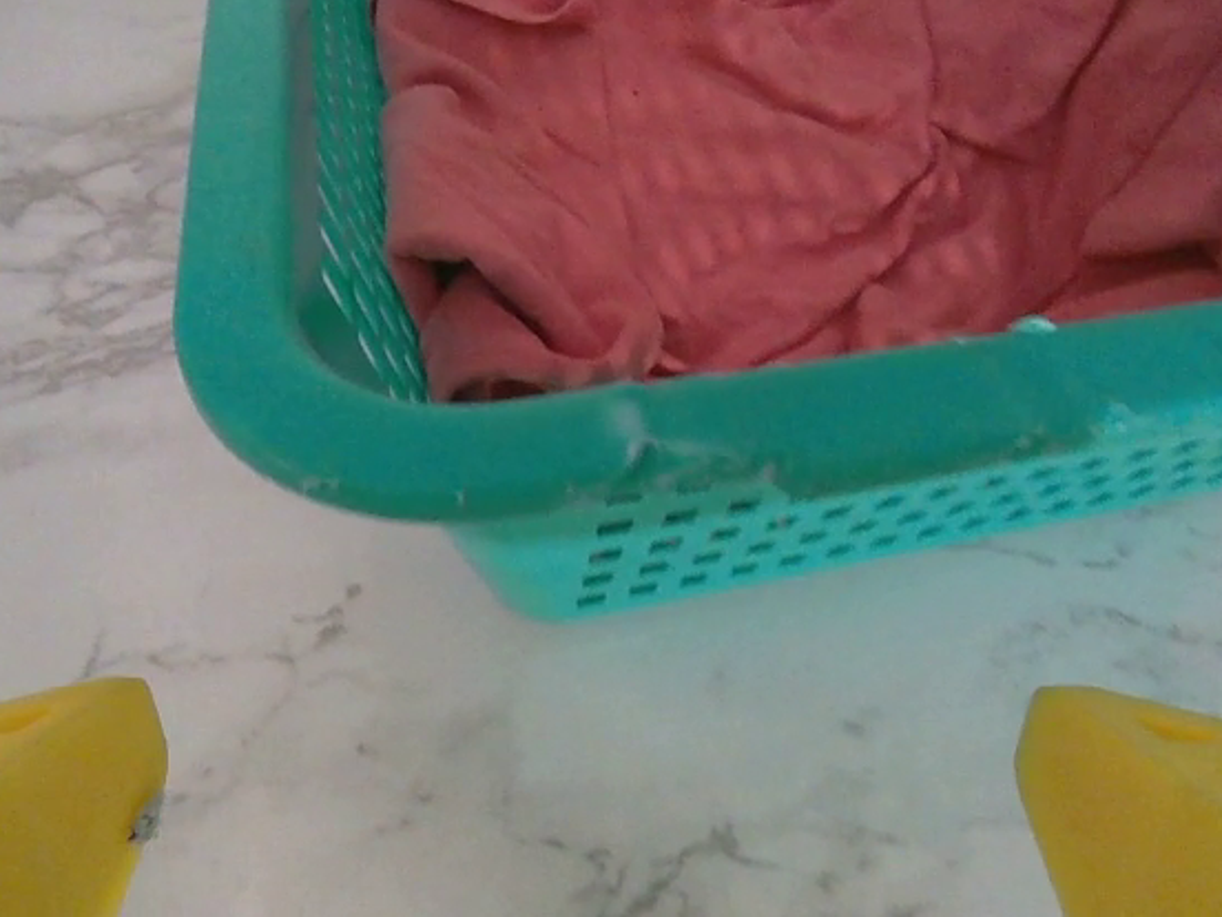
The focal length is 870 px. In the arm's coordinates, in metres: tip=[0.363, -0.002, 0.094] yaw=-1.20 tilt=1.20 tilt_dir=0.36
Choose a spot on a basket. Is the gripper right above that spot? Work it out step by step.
Basket: at (541, 455)
Spot straight below the gripper: below the picture
Gap right in the picture: about -0.006 m
Gap up in the picture: about 0.017 m
Picture right, in the arm's axes = (cos(yaw), sin(yaw)) = (cos(-1.20), sin(-1.20)) = (0.362, -0.932)
Picture up, in the arm's axes = (-sin(yaw), cos(yaw)) = (0.932, 0.362)
Move = gap right * picture right + gap up * picture up = -0.006 * (0.362, -0.932) + 0.017 * (0.932, 0.362) = (0.014, 0.012) m
Goal = tip + move = (0.363, -0.002) + (0.014, 0.012) = (0.377, 0.010) m
Length of the move = sqrt(0.014^2 + 0.012^2) = 0.018 m
Lined up (within 0.02 m)? 0.018 < 0.02, so yes
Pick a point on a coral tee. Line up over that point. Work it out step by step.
Coral tee: at (764, 120)
Spot straight below the gripper: below the picture
Gap right in the picture: about 0.054 m
Gap up in the picture: about 0.212 m
Picture right, in the arm's axes = (cos(yaw), sin(yaw)) = (cos(-1.20), sin(-1.20)) = (0.362, -0.932)
Picture up, in the arm's axes = (-sin(yaw), cos(yaw)) = (0.932, 0.362)
Move = gap right * picture right + gap up * picture up = 0.054 * (0.362, -0.932) + 0.212 * (0.932, 0.362) = (0.217, 0.026) m
Goal = tip + move = (0.363, -0.002) + (0.217, 0.026) = (0.580, 0.024) m
Length of the move = sqrt(0.217^2 + 0.026^2) = 0.219 m
Lined up already (within 0.02 m)? 0.219 >= 0.02, so no
